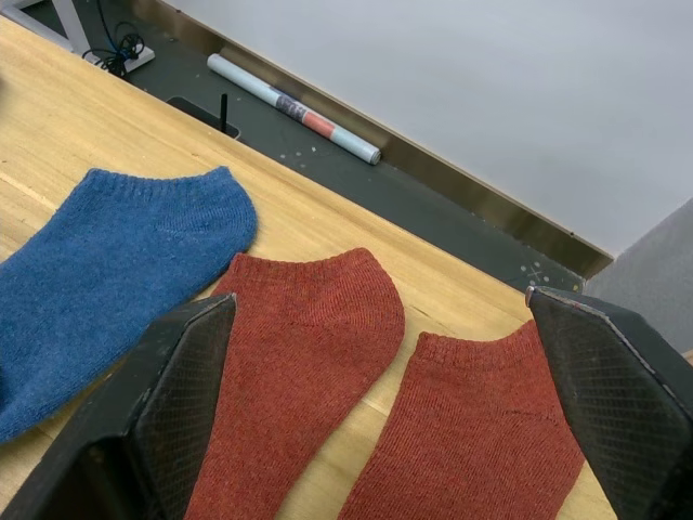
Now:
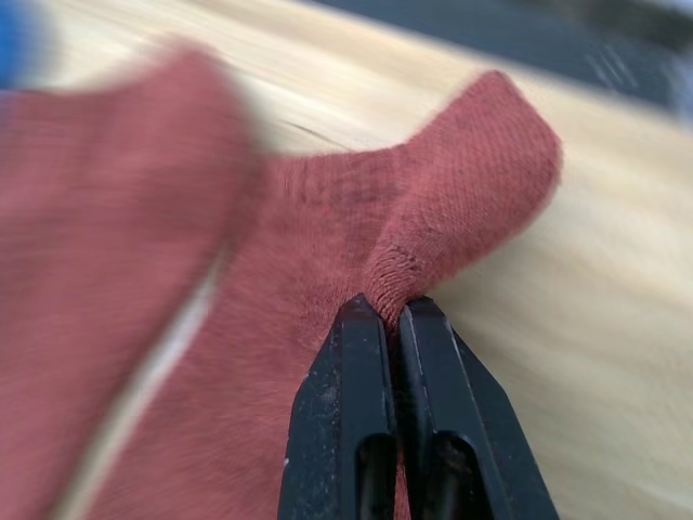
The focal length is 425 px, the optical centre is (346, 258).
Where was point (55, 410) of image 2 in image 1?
[247, 470]
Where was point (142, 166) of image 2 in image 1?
[310, 314]
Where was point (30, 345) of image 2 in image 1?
[227, 422]
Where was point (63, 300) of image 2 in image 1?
[250, 394]
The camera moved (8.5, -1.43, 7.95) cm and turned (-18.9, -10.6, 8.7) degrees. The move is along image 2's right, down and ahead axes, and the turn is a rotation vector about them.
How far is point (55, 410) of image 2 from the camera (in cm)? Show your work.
Same point in image 1: (247, 470)
Lens distortion: small
Without the rotation = (247, 470) rotated by (18.9, 10.6, -8.7) degrees = (353, 318)
Disparity in x = 353 − 55 = 298 px
Pixels from centre = 353 − 346 = 7 px
Depth = (focal length × move right − pixels from centre × move ahead) / disparity = (425 × 8.5 − 7 × 7.95) / 298 = (3612.5 − 55.65) / 298 = 3556.85 / 298 = 11.9 cm
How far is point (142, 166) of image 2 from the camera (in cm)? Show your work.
Same point in image 1: (310, 314)
Lens distortion: small
Without the rotation = (310, 314) rotated by (18.9, 10.6, -8.7) degrees = (387, 171)
Disparity in x = 387 − 142 = 245 px
Pixels from centre = 387 − 346 = 41 px
Depth = (focal length × move right − pixels from centre × move ahead) / disparity = (425 × 8.5 − 41 × 7.95) / 245 = (3612.5 − 325.95) / 245 = 3286.55 / 245 = 13.4 cm
